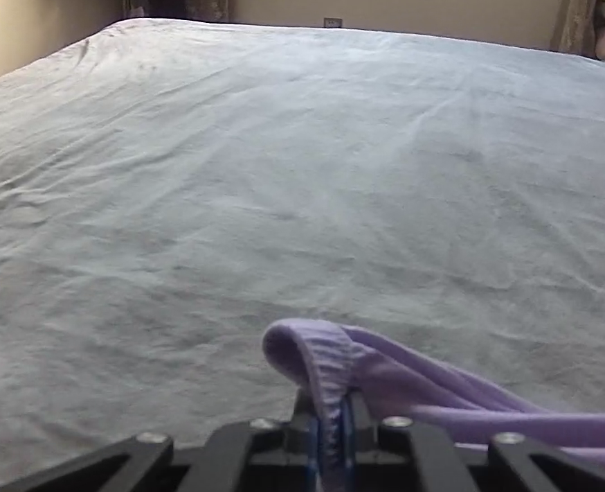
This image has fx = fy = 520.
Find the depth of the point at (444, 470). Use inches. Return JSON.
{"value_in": 3}

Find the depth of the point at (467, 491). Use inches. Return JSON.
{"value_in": 3}

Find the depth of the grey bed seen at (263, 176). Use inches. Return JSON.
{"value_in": 19}

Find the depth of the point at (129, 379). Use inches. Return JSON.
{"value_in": 10}

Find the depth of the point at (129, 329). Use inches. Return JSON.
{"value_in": 12}

